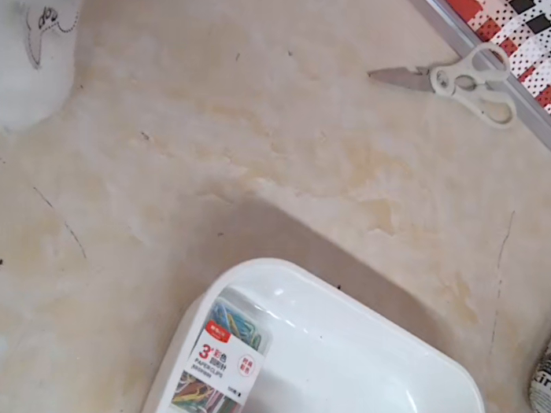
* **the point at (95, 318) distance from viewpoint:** 32 centimeters
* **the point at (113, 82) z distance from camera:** 36 centimeters
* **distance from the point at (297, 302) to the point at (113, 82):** 18 centimeters
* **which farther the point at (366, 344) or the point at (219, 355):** The point at (366, 344)
